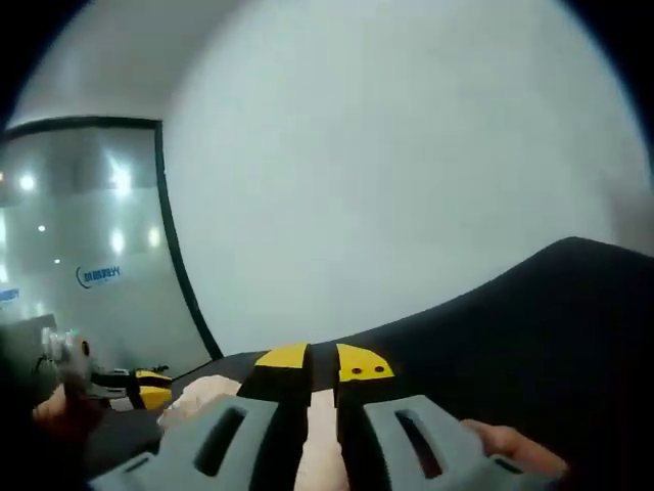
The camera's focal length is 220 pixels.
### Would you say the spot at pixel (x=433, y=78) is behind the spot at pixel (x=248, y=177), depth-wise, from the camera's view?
no

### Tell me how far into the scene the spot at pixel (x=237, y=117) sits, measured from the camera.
56.6 centimetres

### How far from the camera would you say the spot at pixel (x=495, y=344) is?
15.9 centimetres

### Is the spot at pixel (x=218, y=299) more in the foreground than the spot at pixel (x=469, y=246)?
no

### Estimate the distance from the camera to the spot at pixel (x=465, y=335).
21.4 centimetres

